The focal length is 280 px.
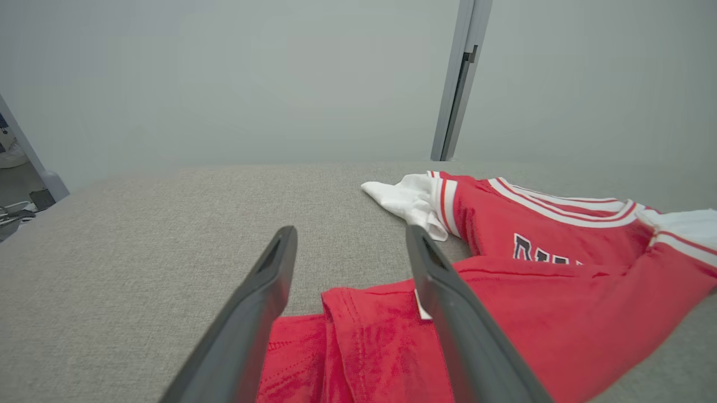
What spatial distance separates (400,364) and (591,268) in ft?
0.555

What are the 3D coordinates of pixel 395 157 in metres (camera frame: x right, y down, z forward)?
(0.097, -0.097, 0.696)

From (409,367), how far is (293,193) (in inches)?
8.82

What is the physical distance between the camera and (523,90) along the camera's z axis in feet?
2.087

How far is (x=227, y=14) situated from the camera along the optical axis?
1.653 feet

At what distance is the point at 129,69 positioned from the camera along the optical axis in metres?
0.529

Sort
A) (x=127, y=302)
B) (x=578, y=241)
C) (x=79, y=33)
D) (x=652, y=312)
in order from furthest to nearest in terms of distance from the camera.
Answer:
(x=79, y=33)
(x=578, y=241)
(x=127, y=302)
(x=652, y=312)

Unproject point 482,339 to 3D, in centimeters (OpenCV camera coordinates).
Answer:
(2.8, 3.2, 6.2)

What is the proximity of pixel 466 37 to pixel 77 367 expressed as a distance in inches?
28.52

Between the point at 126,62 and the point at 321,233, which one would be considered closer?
the point at 321,233

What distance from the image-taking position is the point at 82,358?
16.2 centimetres

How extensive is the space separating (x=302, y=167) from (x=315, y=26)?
0.317 m

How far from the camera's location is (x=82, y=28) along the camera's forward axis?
1.577 ft

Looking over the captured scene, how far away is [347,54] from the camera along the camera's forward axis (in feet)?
1.847

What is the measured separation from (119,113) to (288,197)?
1.736 ft

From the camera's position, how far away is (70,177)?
0.634m

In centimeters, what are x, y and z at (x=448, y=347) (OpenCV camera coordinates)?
(2.3, 3.8, 6.9)

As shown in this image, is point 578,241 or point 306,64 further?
point 306,64

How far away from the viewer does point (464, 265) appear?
0.590 feet

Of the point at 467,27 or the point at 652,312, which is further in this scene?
the point at 467,27

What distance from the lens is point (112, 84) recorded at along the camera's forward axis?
21.22 inches

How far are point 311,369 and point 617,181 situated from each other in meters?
0.495

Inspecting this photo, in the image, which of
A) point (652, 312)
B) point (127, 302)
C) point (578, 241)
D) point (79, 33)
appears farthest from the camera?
point (79, 33)
